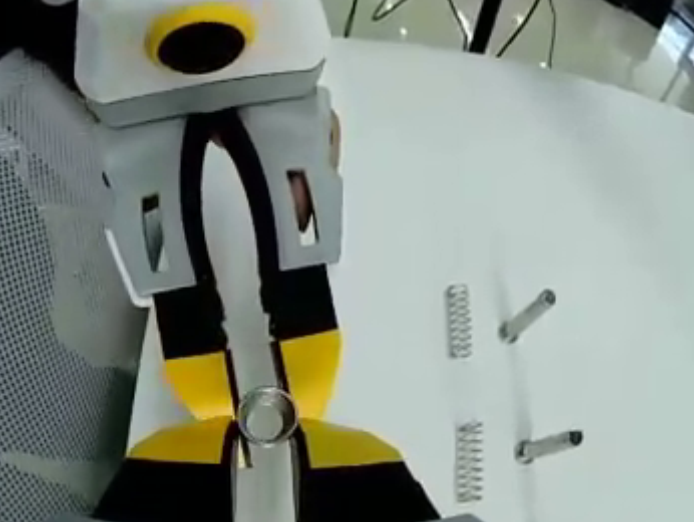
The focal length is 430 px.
the surface at <398, 147> ↔ the surface at <207, 101> distance (cm):
30
foreground pick, the surface at <107, 466> vs the surface at <283, 235>:
surface at <283, 235>
nearer to lens (the surface at <207, 101> / the surface at <458, 436>):
surface at <207, 101>
